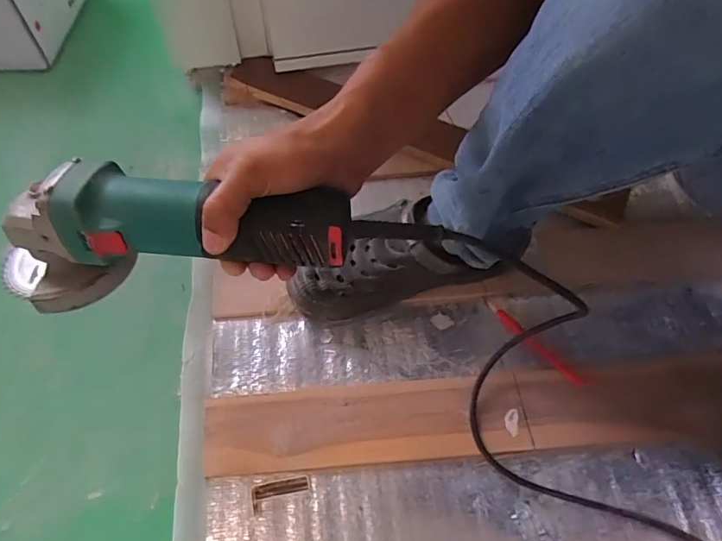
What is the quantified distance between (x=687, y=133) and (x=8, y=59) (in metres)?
0.945

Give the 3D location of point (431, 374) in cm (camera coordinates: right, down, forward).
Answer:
(7.9, 11.9, 55.9)

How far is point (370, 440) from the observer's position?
1.671 feet

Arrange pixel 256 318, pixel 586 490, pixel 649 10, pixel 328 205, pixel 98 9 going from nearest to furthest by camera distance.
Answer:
pixel 649 10 < pixel 328 205 < pixel 586 490 < pixel 256 318 < pixel 98 9

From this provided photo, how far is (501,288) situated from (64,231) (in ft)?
1.538

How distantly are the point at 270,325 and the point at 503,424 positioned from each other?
28.1 cm

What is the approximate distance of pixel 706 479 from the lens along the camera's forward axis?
0.511 meters

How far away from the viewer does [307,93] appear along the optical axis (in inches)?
29.62

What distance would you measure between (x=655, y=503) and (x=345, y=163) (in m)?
0.452

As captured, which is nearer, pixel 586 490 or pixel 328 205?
pixel 328 205

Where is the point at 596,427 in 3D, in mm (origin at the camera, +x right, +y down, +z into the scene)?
(247, 167, 535)

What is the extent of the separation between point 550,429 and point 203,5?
0.765 meters

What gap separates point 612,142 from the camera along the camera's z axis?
267 millimetres

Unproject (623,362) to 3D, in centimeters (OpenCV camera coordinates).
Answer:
(29.2, 10.4, 56.8)

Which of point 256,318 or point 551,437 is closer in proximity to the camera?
point 551,437

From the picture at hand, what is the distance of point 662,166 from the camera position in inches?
10.63

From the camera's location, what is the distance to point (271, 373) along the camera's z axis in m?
0.546

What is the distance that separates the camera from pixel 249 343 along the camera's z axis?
564 mm

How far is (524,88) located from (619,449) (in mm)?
418

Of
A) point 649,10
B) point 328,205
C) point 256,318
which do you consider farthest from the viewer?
point 256,318

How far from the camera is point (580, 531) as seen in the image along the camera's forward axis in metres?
0.482

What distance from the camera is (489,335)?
0.577 metres

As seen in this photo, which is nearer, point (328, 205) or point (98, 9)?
point (328, 205)
